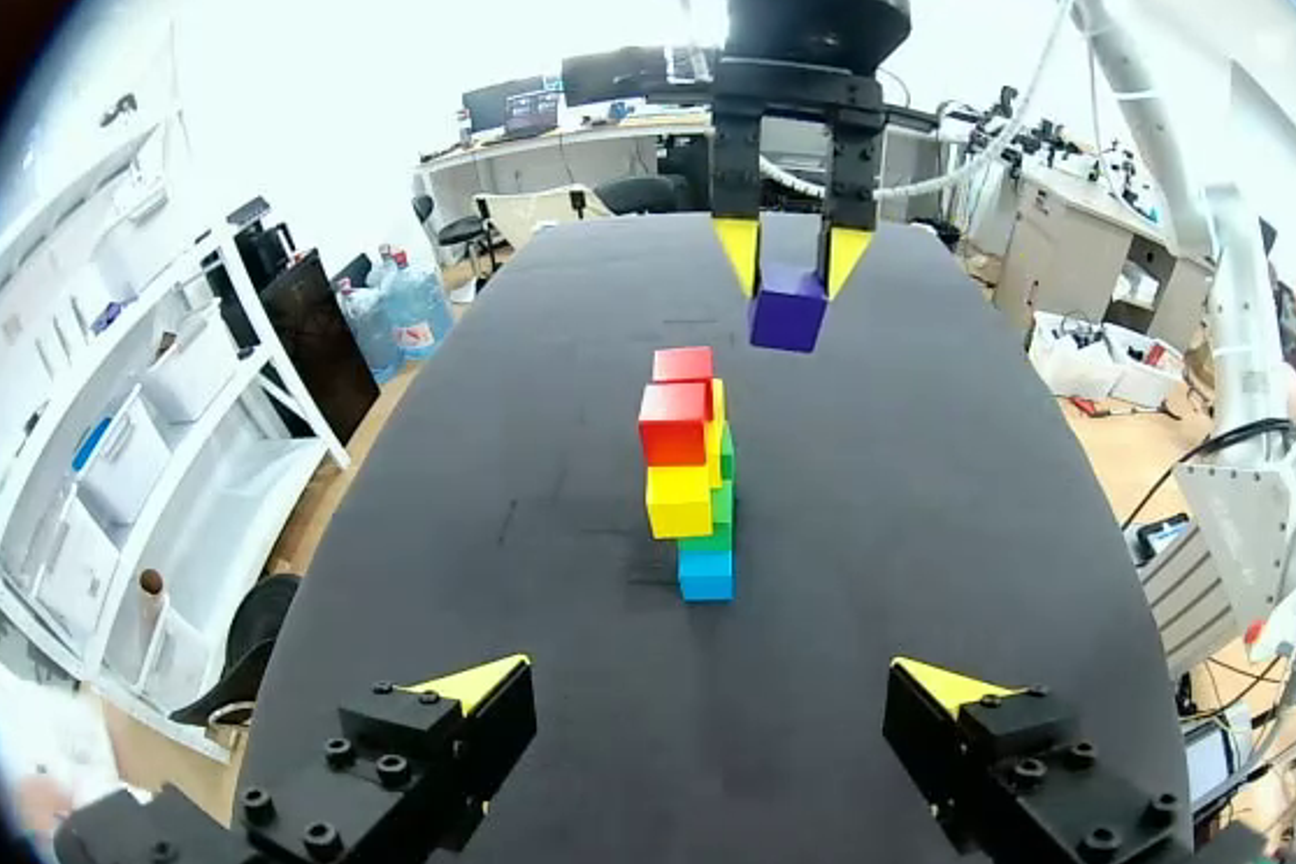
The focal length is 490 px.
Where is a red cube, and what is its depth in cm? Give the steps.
Pixel: (672, 412)
Endpoints: (674, 384), (674, 465)
Size in pixels = 465 − 384 = 81 px
Actual size ≈ 4.0 cm
Depth = focal length × actual size / size in pixels = 490 × 4.0 / 81 = 24.2 cm
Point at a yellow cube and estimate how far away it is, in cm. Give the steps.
Pixel: (677, 493)
Endpoints: (676, 468), (680, 538)
Size in pixels = √((680 − 676)² + (538 − 468)²) = 70 px
Actual size ≈ 3.5 cm
Depth = focal length × actual size / size in pixels = 490 × 3.5 / 70 = 24.5 cm
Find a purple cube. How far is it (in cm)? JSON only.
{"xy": [790, 300], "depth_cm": 19.9}
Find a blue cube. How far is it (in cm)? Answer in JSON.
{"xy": [702, 567], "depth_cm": 27.3}
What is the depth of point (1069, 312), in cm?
155.6
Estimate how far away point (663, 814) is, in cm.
21.0
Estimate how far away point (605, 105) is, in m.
2.14
